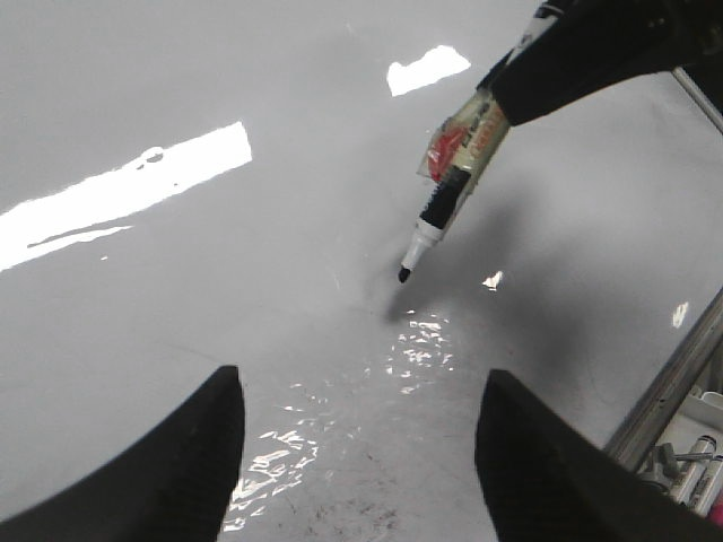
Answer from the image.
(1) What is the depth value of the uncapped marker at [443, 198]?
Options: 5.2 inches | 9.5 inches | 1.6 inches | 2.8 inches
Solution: 9.5 inches
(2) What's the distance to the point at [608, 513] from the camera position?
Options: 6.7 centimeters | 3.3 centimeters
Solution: 6.7 centimeters
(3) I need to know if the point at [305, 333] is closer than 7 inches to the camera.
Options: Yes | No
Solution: No
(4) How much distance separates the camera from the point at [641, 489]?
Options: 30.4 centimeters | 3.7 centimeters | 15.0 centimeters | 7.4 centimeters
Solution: 7.4 centimeters
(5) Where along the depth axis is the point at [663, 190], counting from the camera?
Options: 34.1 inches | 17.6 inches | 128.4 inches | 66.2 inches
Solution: 17.6 inches
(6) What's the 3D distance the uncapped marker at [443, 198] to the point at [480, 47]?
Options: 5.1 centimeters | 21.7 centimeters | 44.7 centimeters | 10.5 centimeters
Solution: 21.7 centimeters
